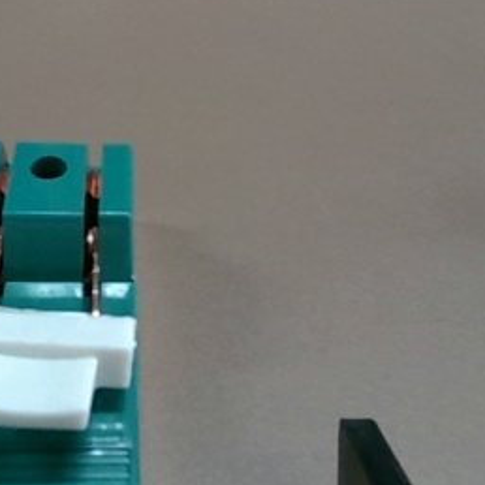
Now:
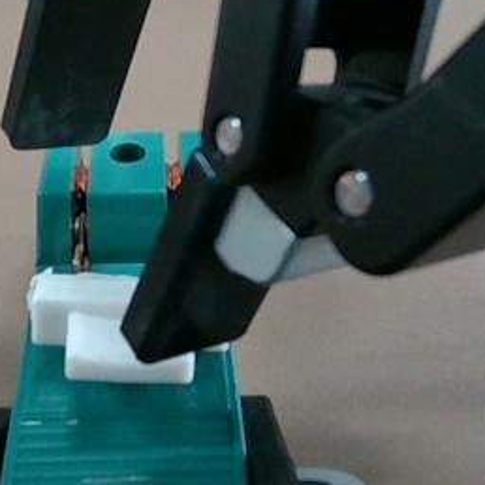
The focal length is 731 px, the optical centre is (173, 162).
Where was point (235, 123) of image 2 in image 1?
moved
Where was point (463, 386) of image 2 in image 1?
[363, 406]
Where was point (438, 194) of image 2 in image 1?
moved
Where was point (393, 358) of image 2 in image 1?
[301, 373]
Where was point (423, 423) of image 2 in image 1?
[320, 444]
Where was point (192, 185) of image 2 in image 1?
moved
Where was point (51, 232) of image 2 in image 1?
out of view
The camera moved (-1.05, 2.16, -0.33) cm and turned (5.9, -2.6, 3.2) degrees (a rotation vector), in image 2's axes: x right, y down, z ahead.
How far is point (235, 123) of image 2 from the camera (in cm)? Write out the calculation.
Match in image 1: it moved, so can't triangulate
Depth ≈ 9.5 cm
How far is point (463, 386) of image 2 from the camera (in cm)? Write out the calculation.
Match in image 1: (363, 406)
Lens distortion: small
Without the rotation = (363, 406) rotated by (-5.9, 2.6, -3.2) degrees = (424, 484)
Parallax in y = 484 - 386 = 98 px
Pixels from centre = 484 - 162 = 322 px
Depth = (focal length · move down - pixels from centre · move ahead) / parallax = (731 · 2.16 - 322 · (-0.33)) / 98 = (1578.96 - (-106.26)) / 98 = 1685.22 / 98 = 17.2 cm
